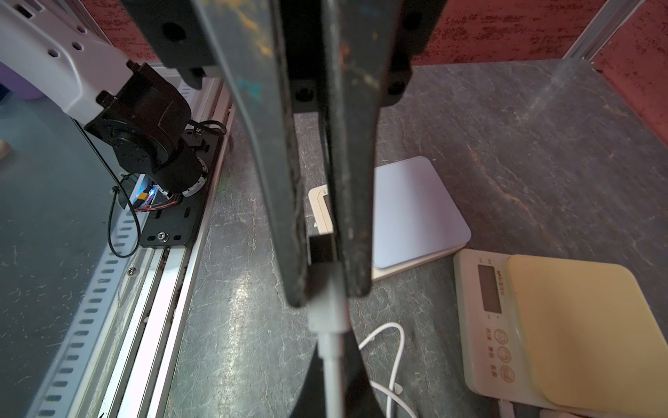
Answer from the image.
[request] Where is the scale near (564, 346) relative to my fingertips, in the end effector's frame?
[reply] It's 8.7 inches right, 4.8 inches down and 3.2 inches forward in the gripper's frame.
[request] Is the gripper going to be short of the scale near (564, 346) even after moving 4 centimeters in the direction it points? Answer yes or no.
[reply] yes
